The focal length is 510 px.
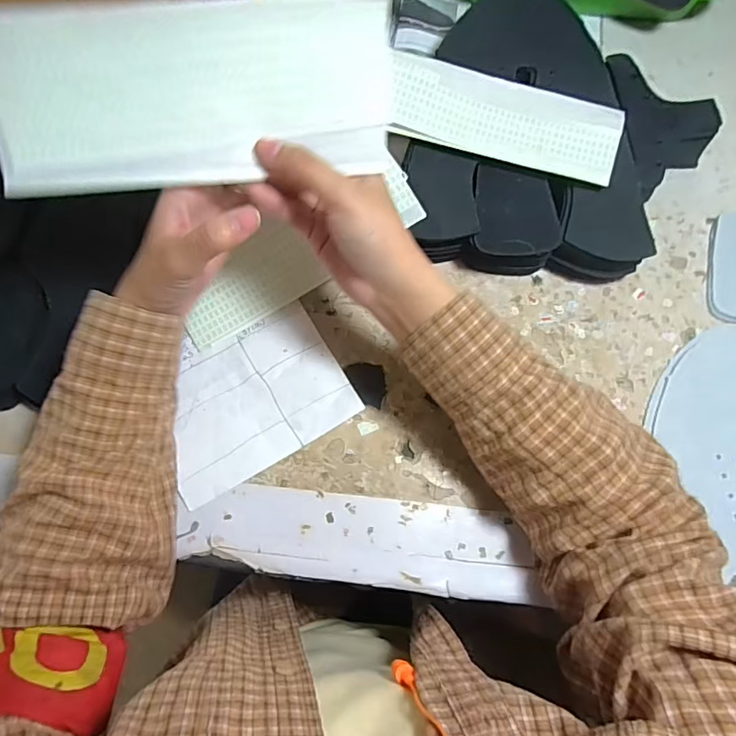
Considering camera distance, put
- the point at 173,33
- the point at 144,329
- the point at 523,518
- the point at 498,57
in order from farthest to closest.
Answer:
the point at 498,57 > the point at 523,518 > the point at 144,329 > the point at 173,33

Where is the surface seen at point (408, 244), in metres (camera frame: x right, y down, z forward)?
(0.022, -0.071, 0.295)

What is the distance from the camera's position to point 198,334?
1.296 feet

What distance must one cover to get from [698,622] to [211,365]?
0.339 m

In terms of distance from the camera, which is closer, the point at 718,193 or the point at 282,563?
the point at 282,563

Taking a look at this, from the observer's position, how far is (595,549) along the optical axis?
301 millimetres

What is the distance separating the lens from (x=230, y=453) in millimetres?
370

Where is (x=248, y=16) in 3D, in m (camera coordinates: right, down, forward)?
(-0.061, -0.176, 0.257)

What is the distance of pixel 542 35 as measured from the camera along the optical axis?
44.8cm

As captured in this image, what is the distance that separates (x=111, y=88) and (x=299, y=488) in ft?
0.881

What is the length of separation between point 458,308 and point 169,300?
0.168m

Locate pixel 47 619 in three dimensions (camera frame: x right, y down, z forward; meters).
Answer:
(-0.187, 0.147, 0.281)

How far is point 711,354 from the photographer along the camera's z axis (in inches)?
16.02

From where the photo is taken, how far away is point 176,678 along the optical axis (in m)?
0.247

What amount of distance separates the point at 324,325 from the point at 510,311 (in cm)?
15.1

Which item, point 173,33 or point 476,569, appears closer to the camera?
point 173,33

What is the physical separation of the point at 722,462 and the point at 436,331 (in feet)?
0.833

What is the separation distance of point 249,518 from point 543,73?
431mm

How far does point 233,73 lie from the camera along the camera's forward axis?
267 mm

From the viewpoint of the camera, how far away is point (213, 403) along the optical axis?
0.381m

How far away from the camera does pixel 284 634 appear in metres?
0.329

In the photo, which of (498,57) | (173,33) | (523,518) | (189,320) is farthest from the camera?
(498,57)

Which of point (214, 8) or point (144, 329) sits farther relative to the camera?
point (144, 329)
